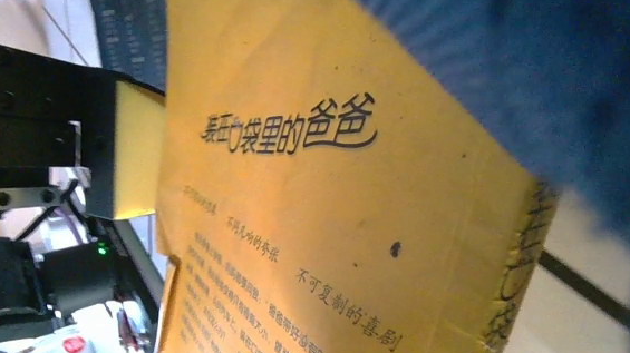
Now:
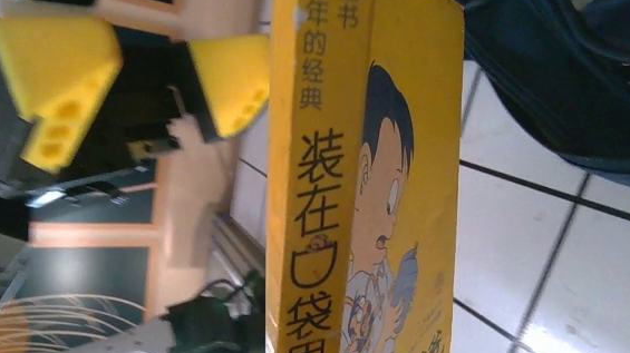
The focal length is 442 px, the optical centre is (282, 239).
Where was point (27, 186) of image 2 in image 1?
moved
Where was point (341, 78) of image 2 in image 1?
moved
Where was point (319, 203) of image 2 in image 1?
moved
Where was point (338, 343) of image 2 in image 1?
moved
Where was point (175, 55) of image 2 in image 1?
moved
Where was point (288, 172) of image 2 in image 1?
moved
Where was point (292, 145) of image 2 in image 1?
moved
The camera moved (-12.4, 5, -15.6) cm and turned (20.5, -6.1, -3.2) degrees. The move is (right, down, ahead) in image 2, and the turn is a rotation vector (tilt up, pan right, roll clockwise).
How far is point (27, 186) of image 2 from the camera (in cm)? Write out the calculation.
In image 1: it moved, so can't triangulate
Estimated depth ≈ 17.7 cm
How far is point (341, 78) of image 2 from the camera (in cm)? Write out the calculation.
In image 1: it moved, so can't triangulate
Estimated depth ≈ 5.5 cm
